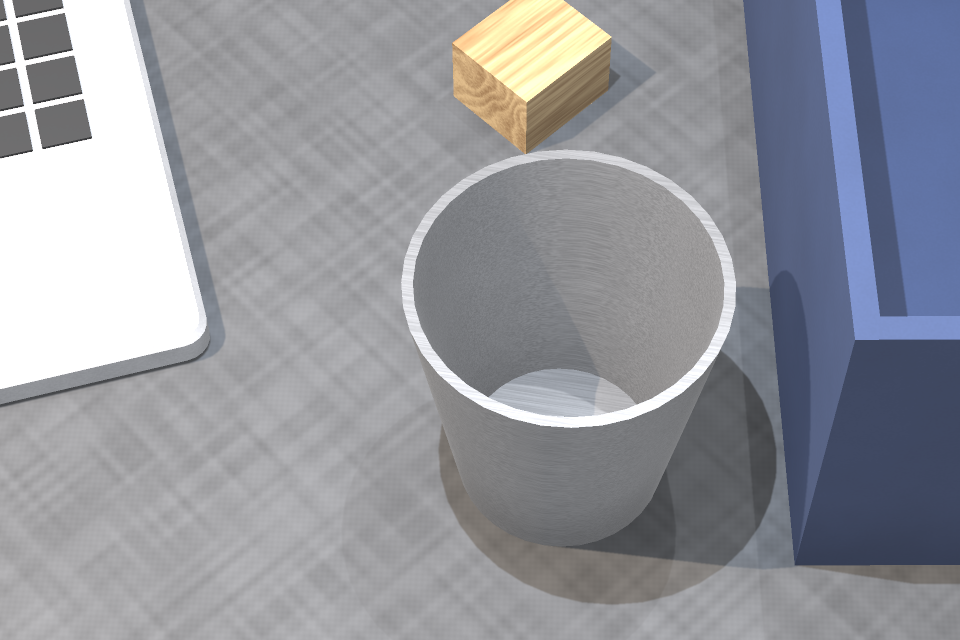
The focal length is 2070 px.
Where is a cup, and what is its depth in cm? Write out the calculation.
Pixel: (566, 334)
Endpoints: (471, 499), (627, 160)
Span in the image = sqrt((627 - 471)^2 + (499 - 160)^2) = 373 px
Physical span: about 10.9 cm
Distance from the camera = focal length * physical span / span in the image = 2070 * 10.9 / 373 = 60.5 cm
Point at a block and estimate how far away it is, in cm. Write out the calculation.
Pixel: (531, 68)
Endpoints: (473, 111), (589, 20)
Span in the image = sqrt((589 - 473)^2 + (111 - 20)^2) = 147 px
Physical span: about 4.8 cm
Distance from the camera = focal length * physical span / span in the image = 2070 * 4.8 / 147 = 67.6 cm
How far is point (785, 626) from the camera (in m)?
0.580
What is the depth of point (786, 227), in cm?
60.3
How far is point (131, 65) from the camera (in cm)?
67.7
